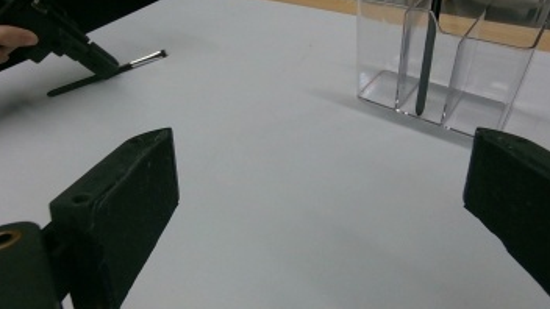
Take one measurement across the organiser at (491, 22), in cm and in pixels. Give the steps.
True span ≈ 12.2 cm
Edge pixels: (359, 36), (527, 65)
Span in the image = sqrt((527 - 359)^2 + (65 - 36)^2) = 170 px
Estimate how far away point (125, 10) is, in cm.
135.5
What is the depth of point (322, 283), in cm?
20.2
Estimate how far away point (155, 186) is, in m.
0.081
